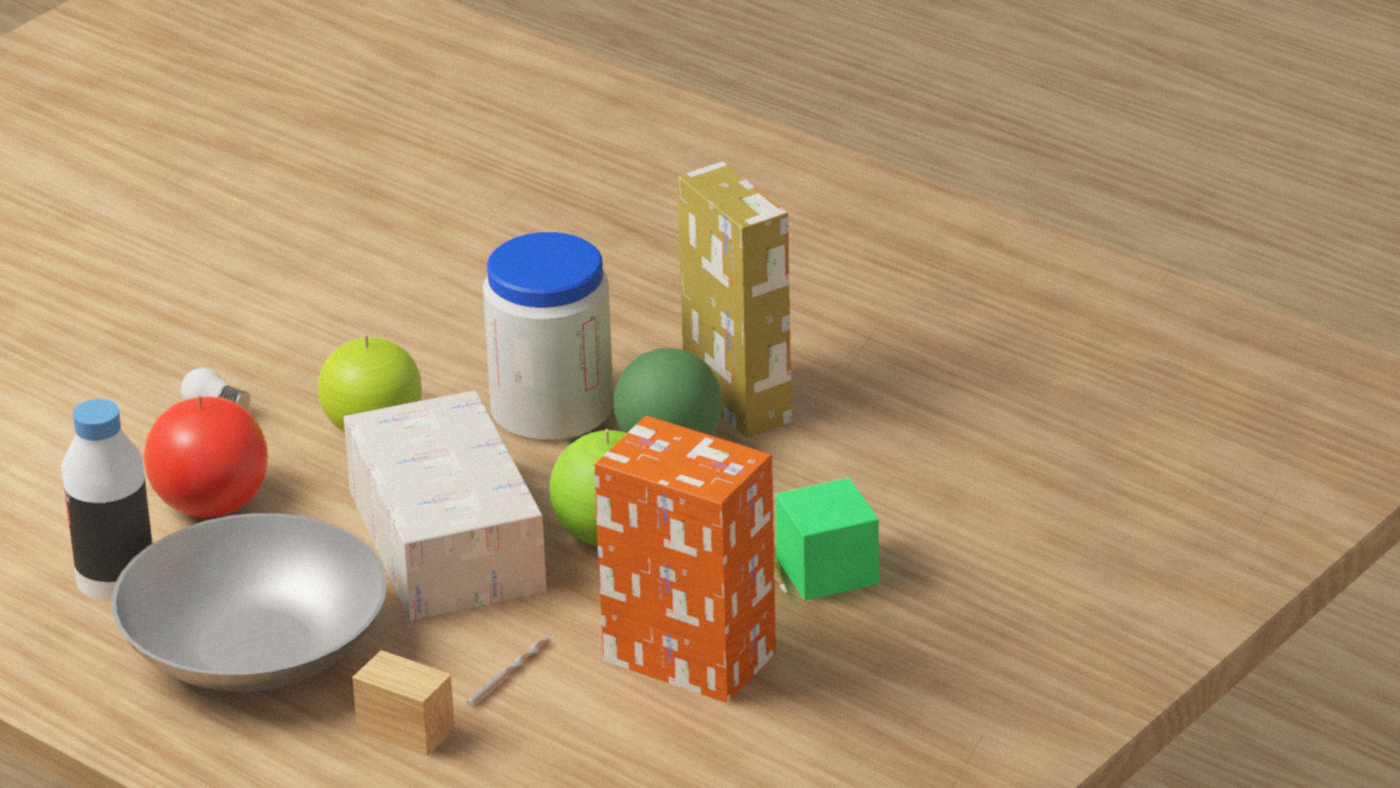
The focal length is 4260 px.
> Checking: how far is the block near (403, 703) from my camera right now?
approx. 264 cm
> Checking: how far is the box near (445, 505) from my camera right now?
approx. 277 cm
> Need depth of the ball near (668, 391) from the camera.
approx. 288 cm
